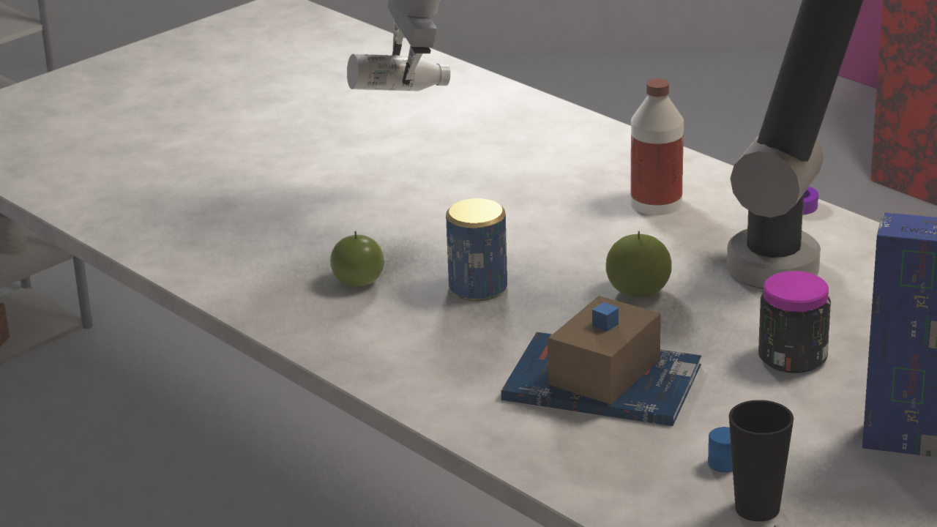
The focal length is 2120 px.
- camera to the cube at pixel 605,316 distance pls
(A) 11.2 ft
(B) 7.9 ft
(C) 15.9 ft
- B
- From this vantage point, how far off is the cylinder at pixel 719,449?
(A) 13.1 ft
(B) 7.5 ft
- B
- The surface at 231,408 and the cup at pixel 759,457: which one is nearer to the camera?
(A) the surface at 231,408
(B) the cup at pixel 759,457
- B
- I need to know which is nearer the camera, the surface at 7,524 or the jar at pixel 794,321.
(A) the surface at 7,524
(B) the jar at pixel 794,321
- B
- I'd like the distance from the camera to the surface at 735,28.
(A) 10.8 ft
(B) 17.1 ft
- B
- Depth reading at the surface at 680,121?
(A) 14.4 ft
(B) 22.6 ft
(C) 35.6 ft
(D) 9.2 ft
- D
- Camera-to-surface at 878,416 range?
(A) 7.6 ft
(B) 15.8 ft
(C) 33.2 ft
- A
- What depth would a depth sensor at the camera report for the surface at 881,279?
(A) 4.1 ft
(B) 23.3 ft
(C) 7.3 ft
(D) 13.0 ft
- C
